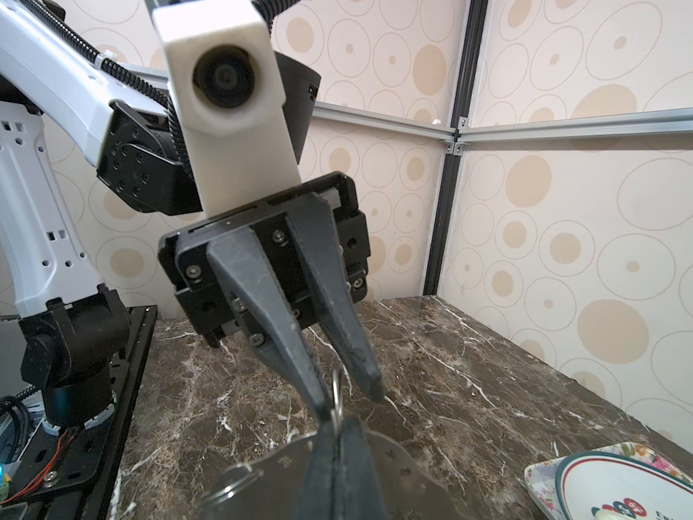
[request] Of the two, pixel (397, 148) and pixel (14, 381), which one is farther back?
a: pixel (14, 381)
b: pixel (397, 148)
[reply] b
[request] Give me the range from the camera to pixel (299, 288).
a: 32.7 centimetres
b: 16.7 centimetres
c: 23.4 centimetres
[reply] b
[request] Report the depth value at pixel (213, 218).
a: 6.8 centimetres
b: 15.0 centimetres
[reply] b
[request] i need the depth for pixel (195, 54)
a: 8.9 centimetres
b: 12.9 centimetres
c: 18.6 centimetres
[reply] a
